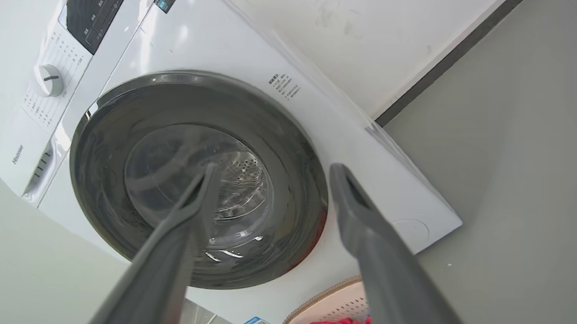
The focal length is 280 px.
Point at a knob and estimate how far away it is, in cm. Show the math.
Location: (49, 78)
Opposite edges: (47, 64), (52, 96)
Apparent span = √((52 - 47)² + (96 - 64)²) = 32 px
Physical span ≈ 5.3 cm
Distance from the camera = focal length · physical span / apparent span = 280 · 5.3 / 32 = 46.4 cm
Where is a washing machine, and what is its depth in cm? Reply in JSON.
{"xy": [173, 90], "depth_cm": 41.6}
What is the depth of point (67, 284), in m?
1.15
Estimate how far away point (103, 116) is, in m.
0.45
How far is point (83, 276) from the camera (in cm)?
121.5
